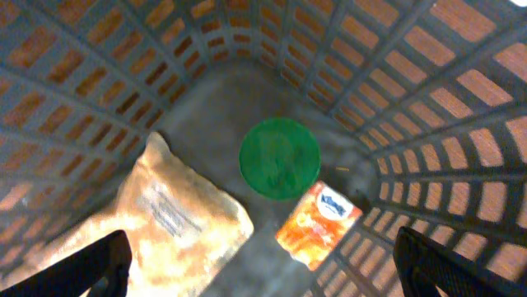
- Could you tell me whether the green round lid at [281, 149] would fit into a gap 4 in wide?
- yes
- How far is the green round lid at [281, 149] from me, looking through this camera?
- 212 mm
